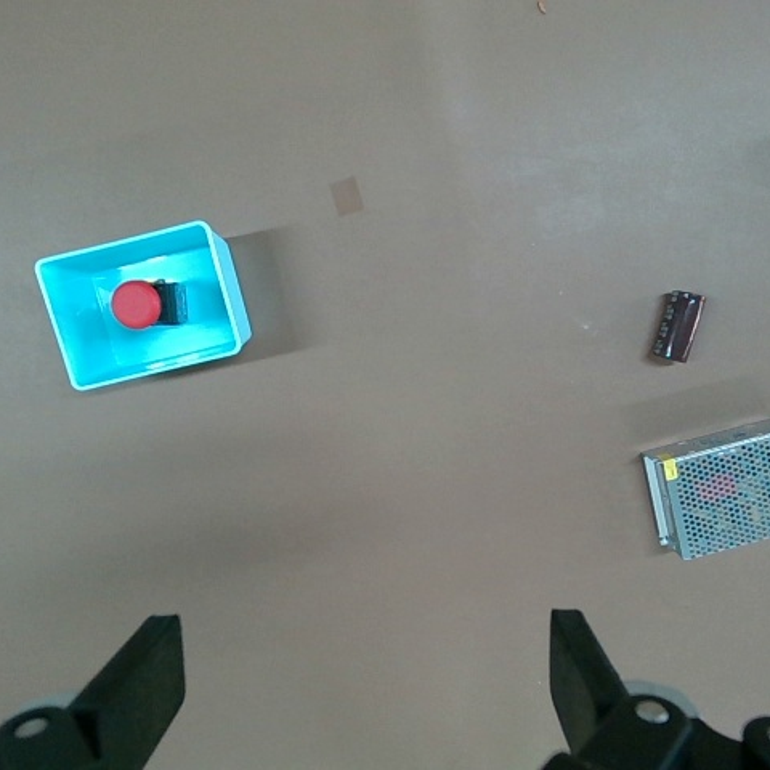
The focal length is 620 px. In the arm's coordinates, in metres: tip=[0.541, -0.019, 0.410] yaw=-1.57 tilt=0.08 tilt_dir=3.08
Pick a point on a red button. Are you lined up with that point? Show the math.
Red button: pixel (135, 300)
Going straight down, the gripper lands at: (400, 385)
Error right in the image ≈ -0.204 m
Error up in the image ≈ 0.084 m
Image right, in the arm's axes = (cos(yaw), sin(yaw)) = (cos(-1.57), sin(-1.57)) = (0.001, -1.000)
Image up, in the arm's axes = (-sin(yaw), cos(yaw)) = (1.000, 0.001)
Move = error right × image right + error up × image up = -0.204 × (0.001, -1.000) + 0.084 × (1.000, 0.001) = (0.084, 0.204) m
Target = tip + move = (0.541, -0.019) + (0.084, 0.204) = (0.625, 0.185) m
Length of the move = √(0.084² + 0.204²) = 0.221 m
Lined up (within 0.02 m)? 0.221 ≥ 0.02, so no
